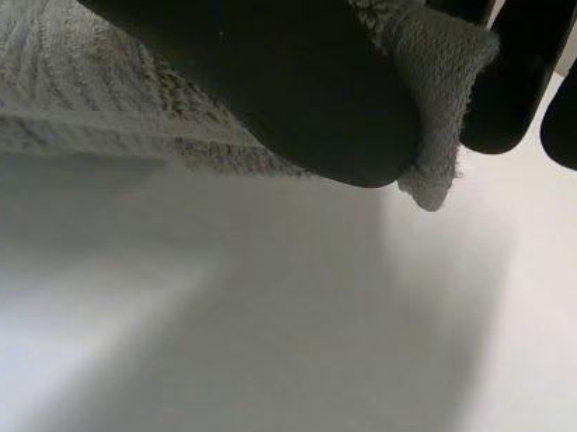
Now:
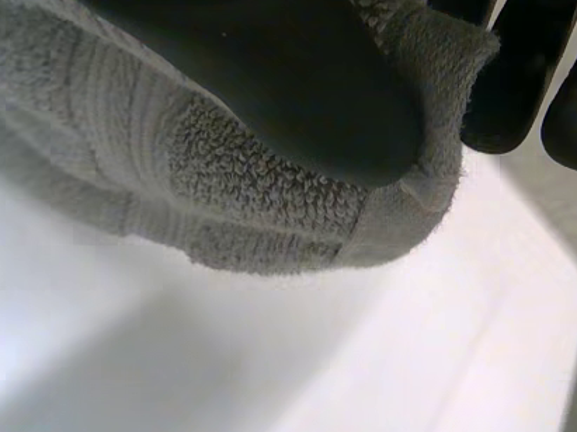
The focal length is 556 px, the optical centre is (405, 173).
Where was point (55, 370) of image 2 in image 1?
[98, 363]
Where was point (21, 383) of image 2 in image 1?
[30, 400]
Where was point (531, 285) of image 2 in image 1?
out of view
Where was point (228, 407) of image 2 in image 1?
[434, 368]
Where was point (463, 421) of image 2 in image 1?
out of view
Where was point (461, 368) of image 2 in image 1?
out of view
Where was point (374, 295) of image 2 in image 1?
[537, 194]
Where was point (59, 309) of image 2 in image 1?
[77, 262]
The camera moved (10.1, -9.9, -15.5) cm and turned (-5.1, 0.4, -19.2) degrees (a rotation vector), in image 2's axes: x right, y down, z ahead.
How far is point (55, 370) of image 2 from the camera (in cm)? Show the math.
Same point in image 1: (98, 363)
Lens distortion: small
With the camera's turn undone = (98, 363) rotated by (5.1, -0.4, 19.2) degrees = (62, 201)
Disparity in y = 201 - 370 = -169 px
Pixels from centre = 201 - 173 = 28 px
Depth = (focal length * move down - pixels from centre * move ahead) / disparity = (556 * (-9.9) - 28 * (-15.5)) / (-169) = (-5504.4 - (-434)) / (-169) = -5070.4 / (-169) = 30.0 cm
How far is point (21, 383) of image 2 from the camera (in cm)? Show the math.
Same point in image 1: (30, 400)
Lens distortion: small
With the camera's turn undone = (30, 400) rotated by (5.1, -0.4, 19.2) degrees = (-12, 214)
Disparity in y = 214 - 383 = -169 px
Pixels from centre = 214 - 173 = 41 px
Depth = (focal length * move down - pixels from centre * move ahead) / disparity = (556 * (-9.9) - 41 * (-15.5)) / (-169) = (-5504.4 - (-635.5)) / (-169) = -4868.9 / (-169) = 28.8 cm
